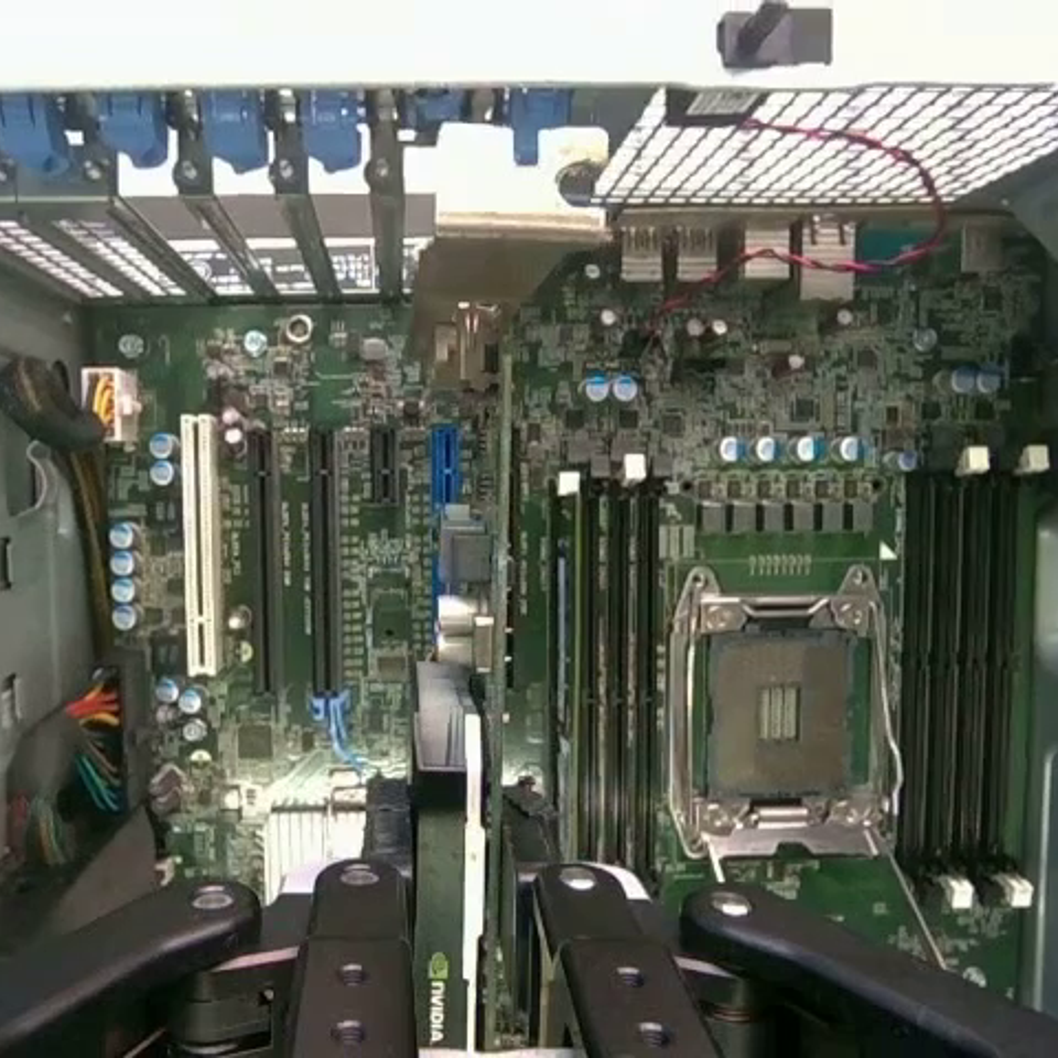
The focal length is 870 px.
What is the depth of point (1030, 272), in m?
0.293
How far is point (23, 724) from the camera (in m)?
0.246
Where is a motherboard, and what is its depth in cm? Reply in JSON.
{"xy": [735, 516], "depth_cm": 29.4}
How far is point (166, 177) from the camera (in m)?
0.185
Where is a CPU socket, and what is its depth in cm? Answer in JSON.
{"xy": [783, 750], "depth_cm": 30.1}
